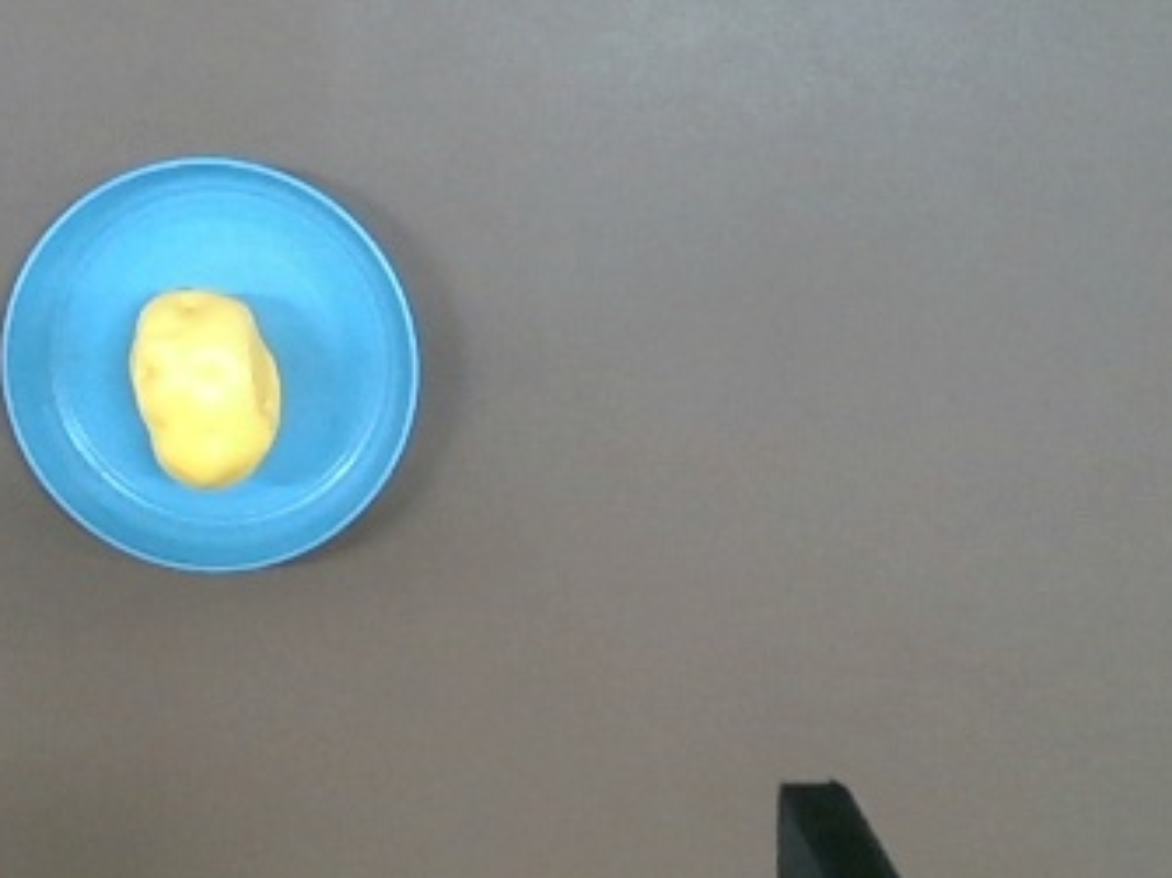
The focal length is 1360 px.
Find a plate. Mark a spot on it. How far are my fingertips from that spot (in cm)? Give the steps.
Where the fingertips would meet: pixel (381, 809), depth ≈ 16.4 cm
Plate: pixel (232, 225), depth ≈ 64.9 cm
Ahead = object depth - fingertip depth = 64.9 - 16.4 = 48.5 cm
Right of the fingertips ≈ -10.3 cm
Down from the fingertips ≈ -10.3 cm
Distance = √(ahead² + right² + down²) = √(48.5² + (-10.3)² + (-10.3)²) = 50.6 cm
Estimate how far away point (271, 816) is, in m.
0.70
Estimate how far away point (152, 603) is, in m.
0.68
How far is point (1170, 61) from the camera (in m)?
0.63
